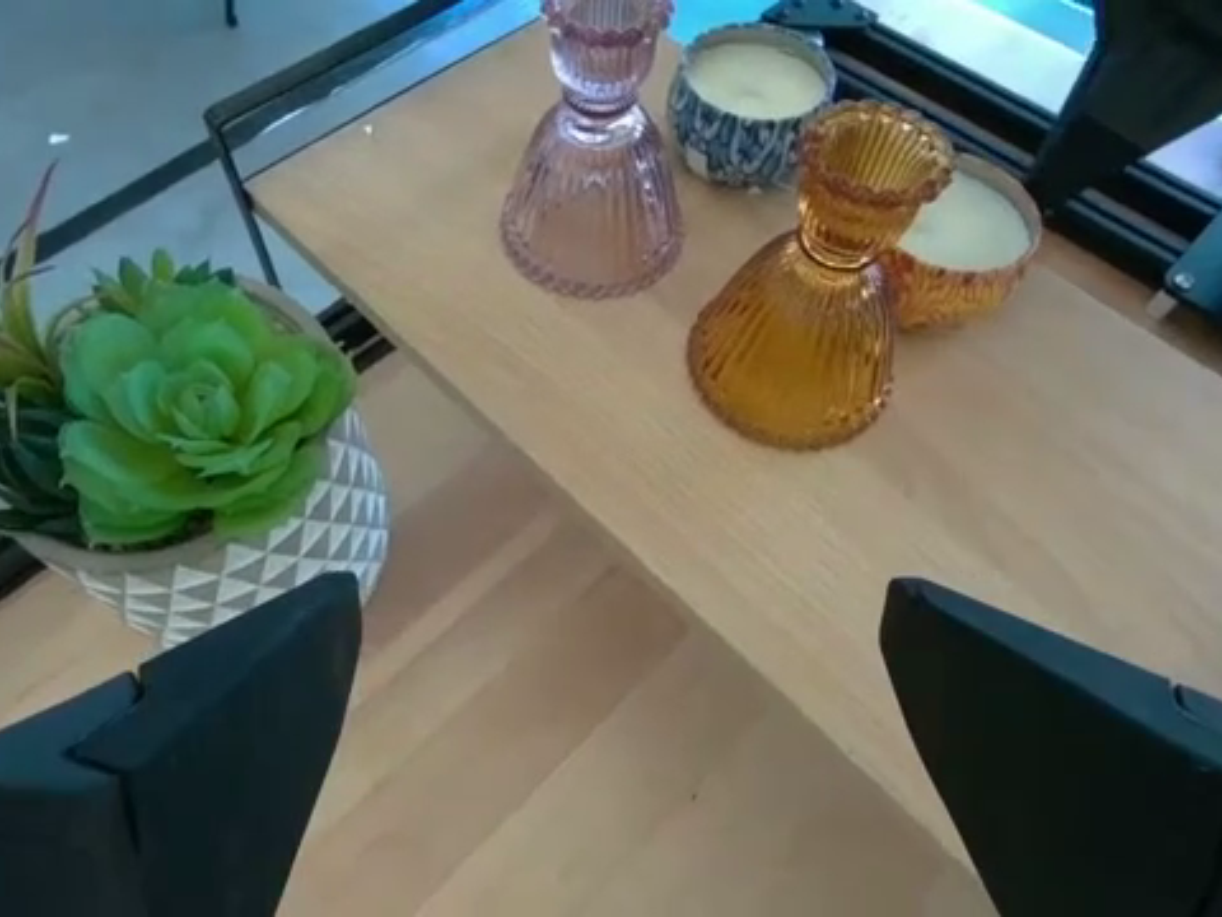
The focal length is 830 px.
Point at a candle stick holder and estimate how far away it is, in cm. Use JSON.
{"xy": [793, 334], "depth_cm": 25.1}
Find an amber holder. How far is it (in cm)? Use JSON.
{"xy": [945, 294], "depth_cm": 26.7}
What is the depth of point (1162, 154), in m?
0.549
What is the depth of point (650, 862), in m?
0.344
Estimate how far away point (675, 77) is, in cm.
31.2
